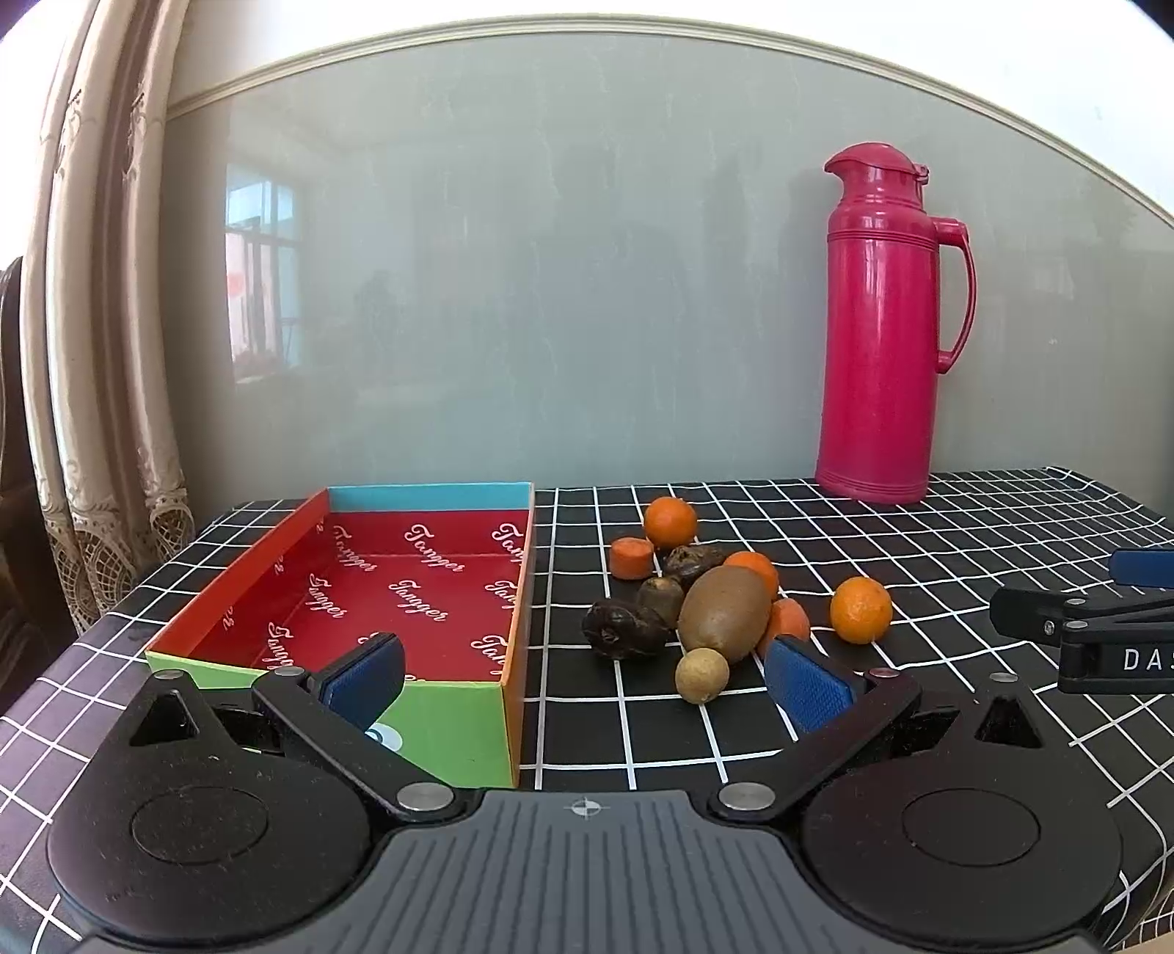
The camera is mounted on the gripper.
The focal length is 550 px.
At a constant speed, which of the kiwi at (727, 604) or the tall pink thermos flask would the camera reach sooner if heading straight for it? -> The kiwi.
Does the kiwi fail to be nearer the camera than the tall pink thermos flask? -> No.
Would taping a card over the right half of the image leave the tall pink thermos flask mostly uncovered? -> No.
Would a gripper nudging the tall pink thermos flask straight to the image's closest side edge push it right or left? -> Right.
